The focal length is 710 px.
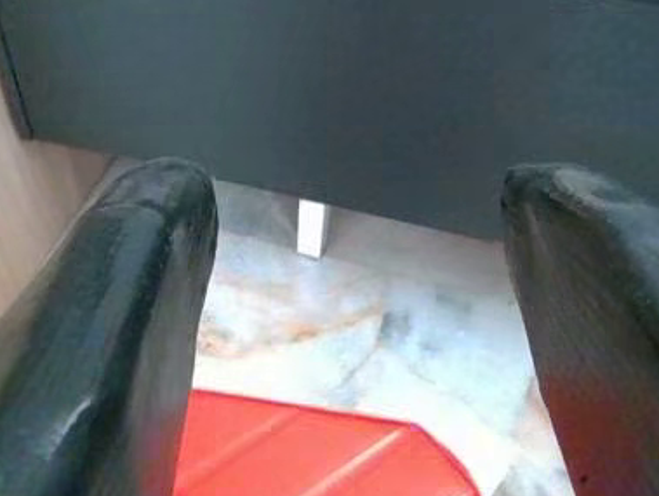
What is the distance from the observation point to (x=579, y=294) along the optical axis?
0.251 ft

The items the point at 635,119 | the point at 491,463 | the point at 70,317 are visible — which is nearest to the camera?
the point at 70,317

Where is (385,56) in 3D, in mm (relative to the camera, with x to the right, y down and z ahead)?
(51, -179, 646)

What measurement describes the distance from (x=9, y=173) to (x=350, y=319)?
478 mm

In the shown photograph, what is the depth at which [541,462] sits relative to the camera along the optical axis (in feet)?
2.90

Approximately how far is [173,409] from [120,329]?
22 mm

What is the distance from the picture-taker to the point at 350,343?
0.96 meters

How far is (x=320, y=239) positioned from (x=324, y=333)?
13.3cm

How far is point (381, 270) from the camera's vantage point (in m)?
1.05

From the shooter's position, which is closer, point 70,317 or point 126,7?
point 70,317

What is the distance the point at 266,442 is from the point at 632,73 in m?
0.44

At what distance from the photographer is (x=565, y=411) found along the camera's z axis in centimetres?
8.5

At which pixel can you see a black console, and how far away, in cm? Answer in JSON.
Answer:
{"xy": [432, 53], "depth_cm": 63.2}

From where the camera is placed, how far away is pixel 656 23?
0.57 m

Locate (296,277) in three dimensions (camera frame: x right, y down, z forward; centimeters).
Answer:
(-4.8, 4.0, 102.5)

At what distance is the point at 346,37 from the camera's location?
64.1 centimetres

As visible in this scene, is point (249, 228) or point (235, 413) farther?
point (249, 228)

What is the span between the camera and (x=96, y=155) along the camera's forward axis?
1.06 metres
